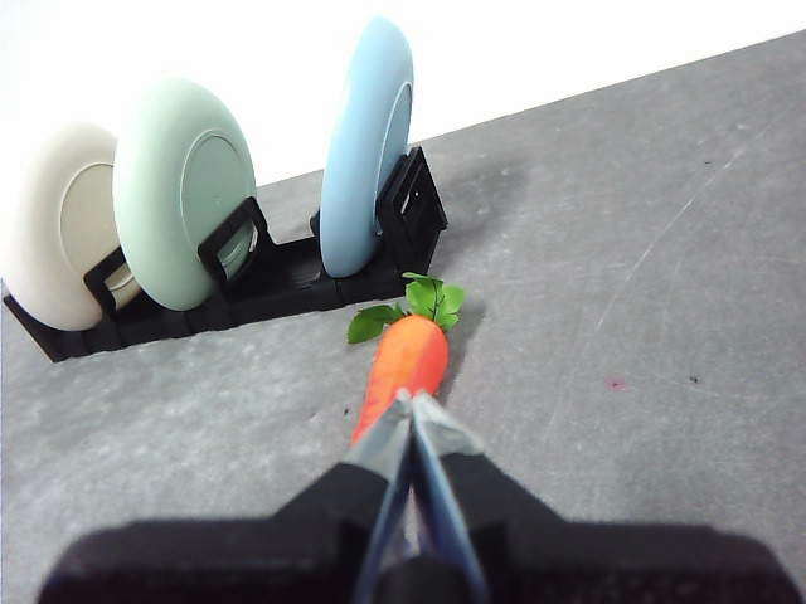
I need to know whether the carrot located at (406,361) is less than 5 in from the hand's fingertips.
no
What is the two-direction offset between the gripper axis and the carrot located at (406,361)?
left 0.1 in, down 2.9 in
